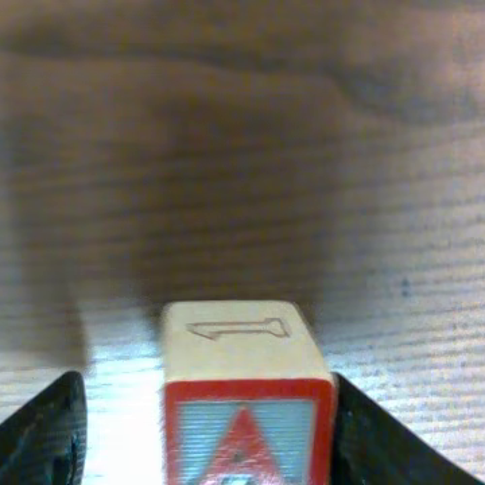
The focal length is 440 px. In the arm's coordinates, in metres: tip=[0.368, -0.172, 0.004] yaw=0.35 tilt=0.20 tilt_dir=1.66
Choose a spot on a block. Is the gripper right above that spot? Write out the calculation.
Block: pixel (249, 381)
Where the gripper would land: (193, 397)
Gap right in the picture ≈ 0.008 m
Gap up in the picture ≈ 0.016 m
Picture right, in the arm's axes = (cos(yaw), sin(yaw)) = (cos(0.35), sin(0.35)) = (0.939, 0.343)
Picture up, in the arm's axes = (-sin(yaw), cos(yaw)) = (-0.343, 0.939)
Move = gap right × picture right + gap up × picture up = 0.008 × (0.939, 0.343) + 0.016 × (-0.343, 0.939) = (0.002, 0.018) m
Goal = tip + move = (0.368, -0.172) + (0.002, 0.018) = (0.370, -0.154) m
Distance to move = √(0.002² + 0.018²) = 0.018 m
Lined up (within 0.02 m)? 0.018 < 0.02, so yes
